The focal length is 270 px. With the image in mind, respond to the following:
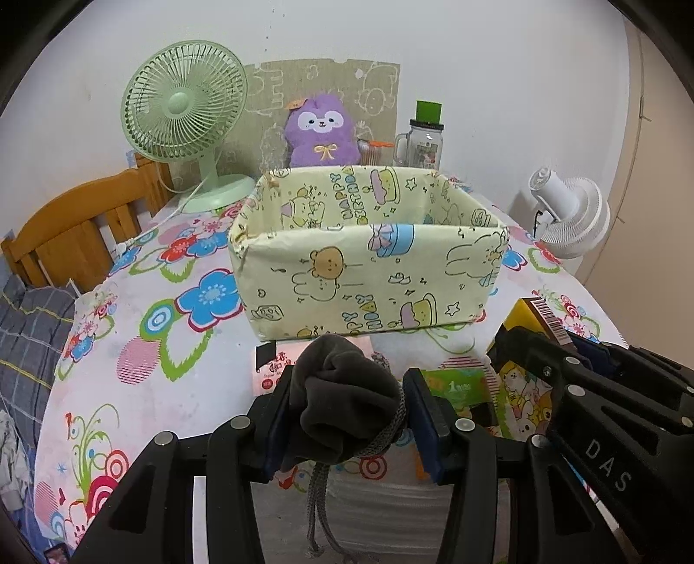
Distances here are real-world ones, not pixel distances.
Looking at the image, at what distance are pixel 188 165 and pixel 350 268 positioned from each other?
59.6 cm

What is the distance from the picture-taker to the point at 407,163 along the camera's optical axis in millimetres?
499

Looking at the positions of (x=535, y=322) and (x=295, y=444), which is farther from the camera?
(x=535, y=322)

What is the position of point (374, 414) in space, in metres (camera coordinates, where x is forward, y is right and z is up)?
(0.088, 0.009, -0.039)

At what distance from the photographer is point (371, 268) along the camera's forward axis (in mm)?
166

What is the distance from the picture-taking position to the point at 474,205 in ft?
0.658

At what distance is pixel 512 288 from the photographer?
271 millimetres

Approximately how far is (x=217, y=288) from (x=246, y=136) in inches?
17.34

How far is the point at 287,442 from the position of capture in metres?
0.084

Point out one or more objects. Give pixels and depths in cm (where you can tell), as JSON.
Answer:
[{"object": "purple plush toy", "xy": [321, 135], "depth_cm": 43.2}, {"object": "floral tablecloth", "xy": [152, 347], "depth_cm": 20.0}, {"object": "glass jar", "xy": [423, 145]}, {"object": "dark grey drawstring cloth pouch", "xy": [347, 404], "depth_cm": 8.3}, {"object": "pale yellow cartoon-print box", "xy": [347, 269], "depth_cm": 16.4}, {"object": "green fan", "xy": [187, 109], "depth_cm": 25.8}]

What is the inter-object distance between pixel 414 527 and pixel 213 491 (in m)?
0.130

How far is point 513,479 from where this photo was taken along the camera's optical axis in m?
0.059

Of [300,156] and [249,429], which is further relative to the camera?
[300,156]

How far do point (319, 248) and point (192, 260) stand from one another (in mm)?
240

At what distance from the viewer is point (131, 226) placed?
0.512 meters

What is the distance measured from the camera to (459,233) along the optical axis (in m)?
0.158

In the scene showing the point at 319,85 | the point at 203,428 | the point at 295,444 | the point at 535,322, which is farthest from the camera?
the point at 319,85

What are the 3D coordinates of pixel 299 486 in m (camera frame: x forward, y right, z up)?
(0.133, -0.031, -0.112)
